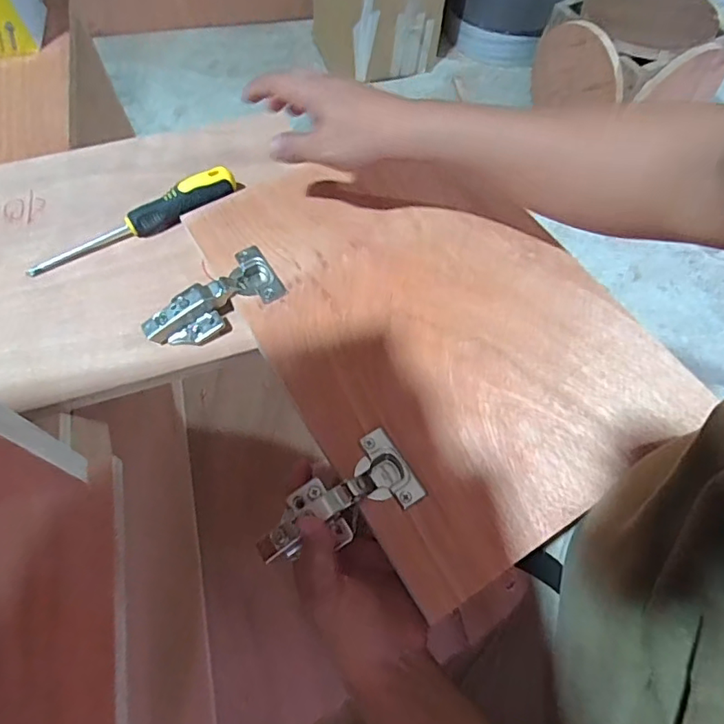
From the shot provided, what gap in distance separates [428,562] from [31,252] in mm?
457

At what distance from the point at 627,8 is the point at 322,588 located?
133.9cm

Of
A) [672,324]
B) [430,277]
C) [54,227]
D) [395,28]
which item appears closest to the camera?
[430,277]

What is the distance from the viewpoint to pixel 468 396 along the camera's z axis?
16.73 inches

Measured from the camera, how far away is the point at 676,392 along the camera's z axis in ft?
1.40

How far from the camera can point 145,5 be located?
1509 millimetres

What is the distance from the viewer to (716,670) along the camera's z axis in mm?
209

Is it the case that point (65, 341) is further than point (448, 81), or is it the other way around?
point (448, 81)

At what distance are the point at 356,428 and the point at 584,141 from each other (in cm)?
28.0

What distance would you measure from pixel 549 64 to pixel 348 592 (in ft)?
4.17

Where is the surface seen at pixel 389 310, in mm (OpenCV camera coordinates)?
(23, -45, 461)

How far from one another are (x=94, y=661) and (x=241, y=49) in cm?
157.7

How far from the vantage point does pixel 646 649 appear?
0.26m

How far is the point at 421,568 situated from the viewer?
365 mm

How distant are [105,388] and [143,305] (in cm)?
8.3

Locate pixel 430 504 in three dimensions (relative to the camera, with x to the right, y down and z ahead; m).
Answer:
(0.049, 0.102, 0.382)

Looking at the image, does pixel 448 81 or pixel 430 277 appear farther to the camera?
pixel 448 81

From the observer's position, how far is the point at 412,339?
44.9 cm

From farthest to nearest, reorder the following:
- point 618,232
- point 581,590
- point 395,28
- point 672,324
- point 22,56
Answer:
point 395,28 → point 672,324 → point 22,56 → point 618,232 → point 581,590

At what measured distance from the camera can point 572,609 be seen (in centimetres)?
32.4

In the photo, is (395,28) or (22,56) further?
(395,28)

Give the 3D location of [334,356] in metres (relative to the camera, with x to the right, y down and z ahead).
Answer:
(-0.022, -0.005, 0.437)

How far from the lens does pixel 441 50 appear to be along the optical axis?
1.46 meters
